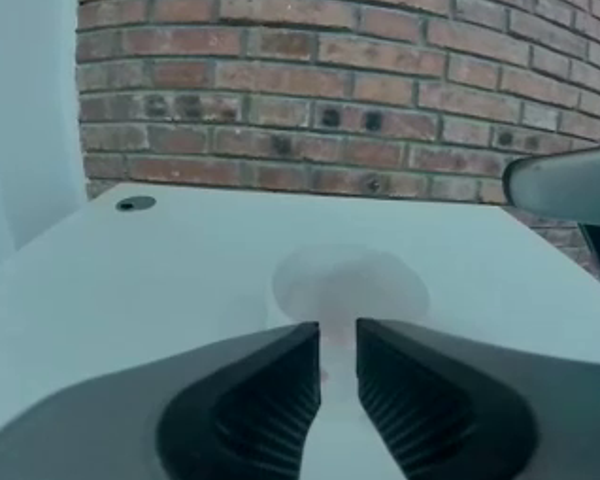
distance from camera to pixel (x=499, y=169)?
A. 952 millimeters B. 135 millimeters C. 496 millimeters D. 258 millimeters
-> C
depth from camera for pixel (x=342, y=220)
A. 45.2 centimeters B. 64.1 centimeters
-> A
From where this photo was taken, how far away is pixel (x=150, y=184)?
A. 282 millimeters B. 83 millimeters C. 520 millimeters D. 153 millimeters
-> C
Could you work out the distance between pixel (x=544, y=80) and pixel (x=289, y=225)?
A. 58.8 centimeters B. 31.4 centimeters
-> A
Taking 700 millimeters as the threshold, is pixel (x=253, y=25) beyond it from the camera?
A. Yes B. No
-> B
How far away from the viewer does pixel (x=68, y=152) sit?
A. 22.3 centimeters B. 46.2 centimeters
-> B
